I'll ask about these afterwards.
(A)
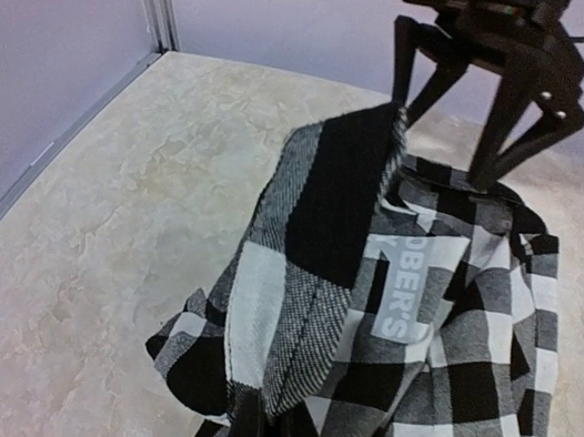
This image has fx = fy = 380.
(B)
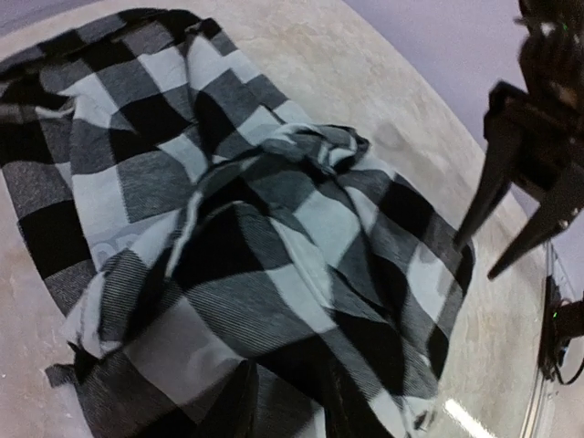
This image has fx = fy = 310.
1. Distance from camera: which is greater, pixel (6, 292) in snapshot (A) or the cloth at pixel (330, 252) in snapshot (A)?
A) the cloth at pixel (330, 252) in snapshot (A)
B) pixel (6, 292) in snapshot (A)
B)
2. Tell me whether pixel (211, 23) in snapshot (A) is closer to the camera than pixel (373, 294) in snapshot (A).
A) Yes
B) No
B)
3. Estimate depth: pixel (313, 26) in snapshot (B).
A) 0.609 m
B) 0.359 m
B)
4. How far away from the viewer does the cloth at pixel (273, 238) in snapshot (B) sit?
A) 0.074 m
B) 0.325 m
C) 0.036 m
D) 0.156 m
D)
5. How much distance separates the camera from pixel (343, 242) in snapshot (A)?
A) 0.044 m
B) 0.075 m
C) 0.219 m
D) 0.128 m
B)
